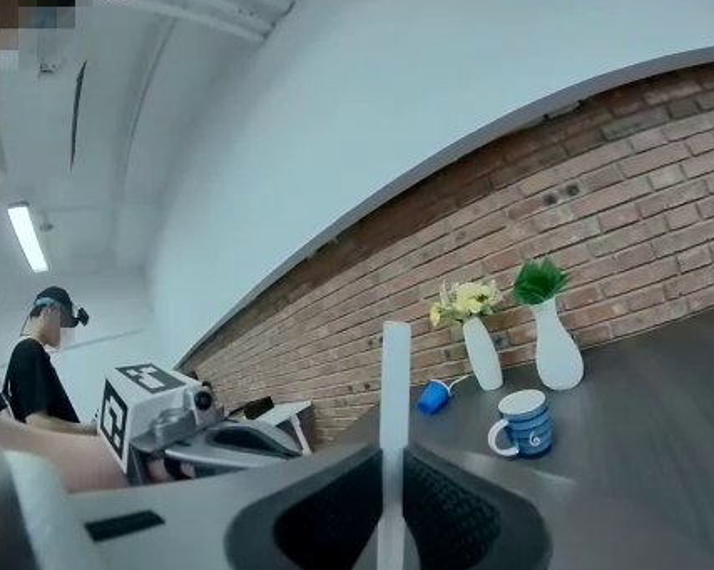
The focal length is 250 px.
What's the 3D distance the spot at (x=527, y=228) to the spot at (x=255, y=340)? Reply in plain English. Going straight from the spot at (x=527, y=228) to the spot at (x=255, y=340) covers 165.0 centimetres.
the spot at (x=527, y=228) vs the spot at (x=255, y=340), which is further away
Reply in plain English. From the camera's viewpoint, the farther of the spot at (x=527, y=228) and the spot at (x=255, y=340) is the spot at (x=255, y=340).
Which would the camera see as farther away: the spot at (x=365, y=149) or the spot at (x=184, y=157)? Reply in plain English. Of the spot at (x=365, y=149) and the spot at (x=184, y=157), the one with the larger depth is the spot at (x=184, y=157).
